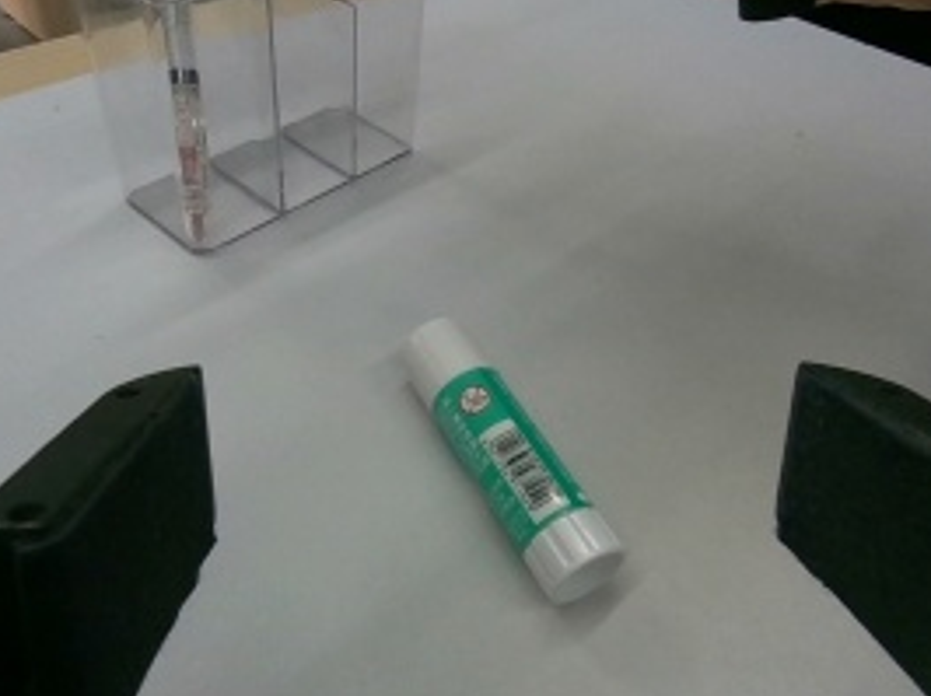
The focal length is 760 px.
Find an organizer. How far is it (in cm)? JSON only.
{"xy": [274, 92], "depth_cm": 27.6}
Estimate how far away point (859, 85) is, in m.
0.47
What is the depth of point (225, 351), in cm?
26.9
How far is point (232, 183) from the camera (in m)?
0.29
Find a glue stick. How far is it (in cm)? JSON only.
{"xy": [509, 459], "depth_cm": 21.5}
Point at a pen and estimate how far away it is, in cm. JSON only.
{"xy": [183, 106], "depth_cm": 25.9}
